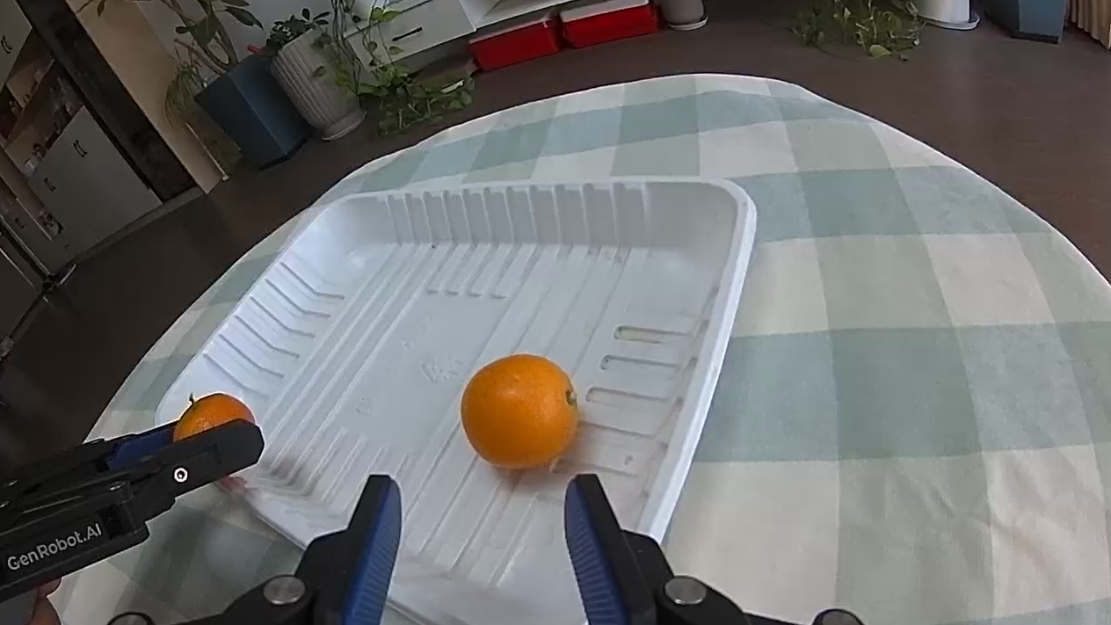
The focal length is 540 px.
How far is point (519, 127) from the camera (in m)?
0.376
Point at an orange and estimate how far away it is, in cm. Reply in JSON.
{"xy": [518, 403], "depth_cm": 16.9}
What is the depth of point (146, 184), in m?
2.896
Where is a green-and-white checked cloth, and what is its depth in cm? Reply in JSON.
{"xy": [938, 443], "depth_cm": 12.3}
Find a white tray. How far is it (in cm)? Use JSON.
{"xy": [356, 340], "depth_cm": 28.6}
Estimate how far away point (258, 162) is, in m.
2.413
